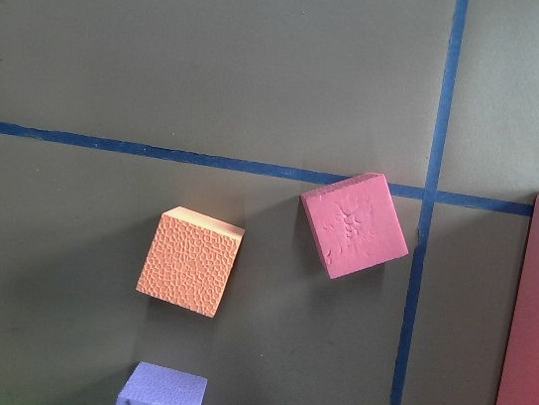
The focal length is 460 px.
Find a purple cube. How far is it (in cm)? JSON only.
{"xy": [157, 390], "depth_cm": 35.4}
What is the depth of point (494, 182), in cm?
38.7
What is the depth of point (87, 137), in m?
0.391
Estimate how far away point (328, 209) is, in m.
0.332
